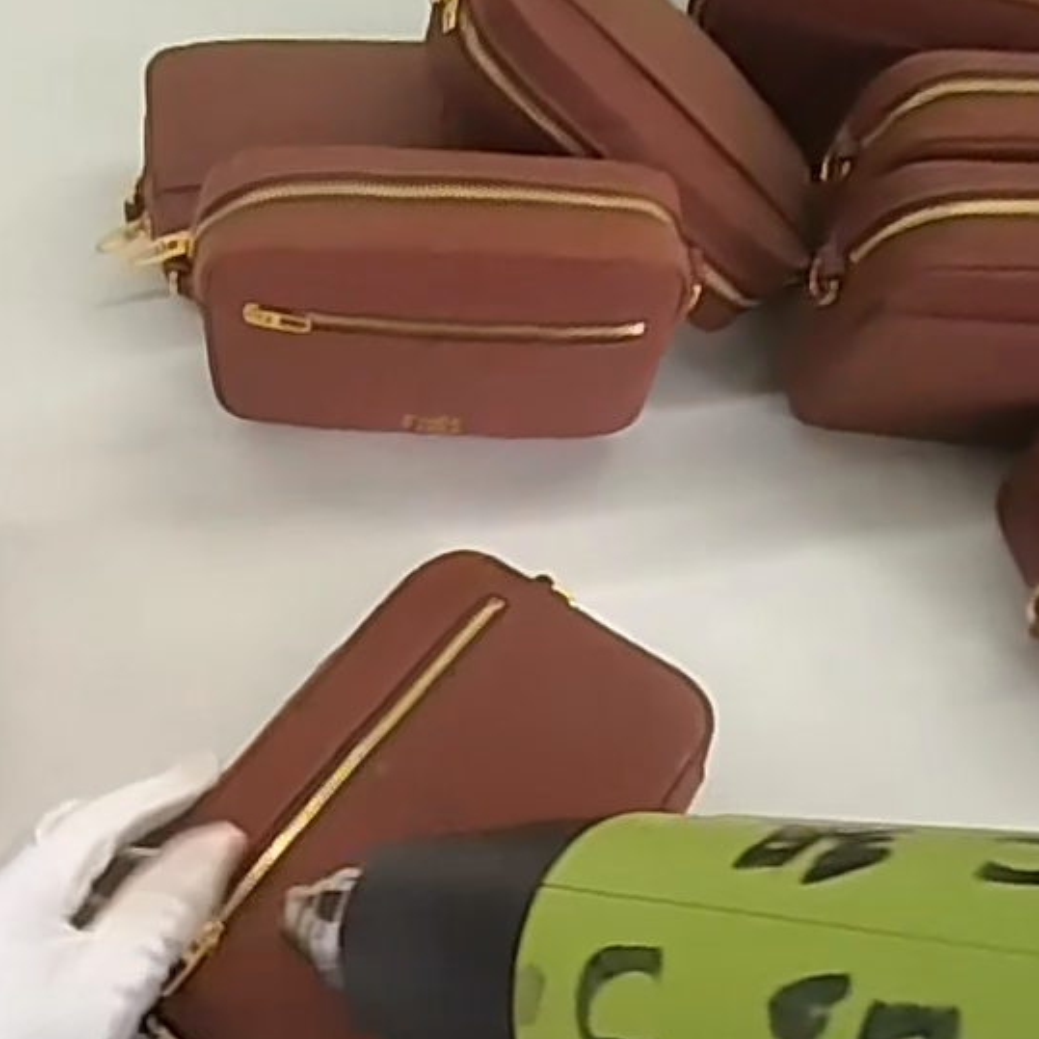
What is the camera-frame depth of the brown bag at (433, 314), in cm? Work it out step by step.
Edges: (184, 275), (693, 300)
Physical size across the view ~ 20.9 cm
Size in the image = sqrt((693 - 184)**2 + (300 - 275)**2) = 510 px
Focal length ~ 1190 px
Distance from the camera = focal length * physical size / size in the image = 1190 * 20.9 / 510 = 48.8 cm
